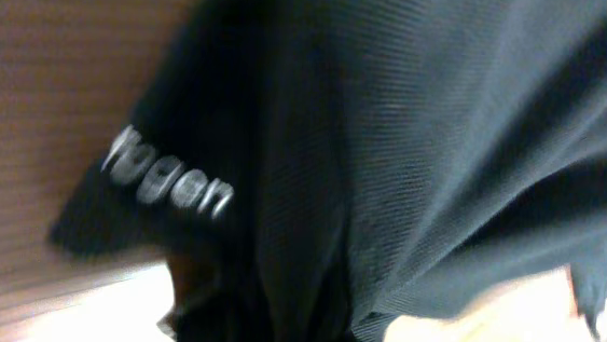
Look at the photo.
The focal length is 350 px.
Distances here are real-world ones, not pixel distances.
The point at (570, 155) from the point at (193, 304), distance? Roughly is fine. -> Estimated: 8 inches.
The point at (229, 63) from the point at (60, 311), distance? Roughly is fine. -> Estimated: 3 inches.
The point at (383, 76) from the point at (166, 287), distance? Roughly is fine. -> Estimated: 3 inches.
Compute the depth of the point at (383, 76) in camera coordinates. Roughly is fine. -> Somewhere near 4 inches.
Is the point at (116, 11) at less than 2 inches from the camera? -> no
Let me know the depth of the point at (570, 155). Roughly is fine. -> Depth: 7 inches.
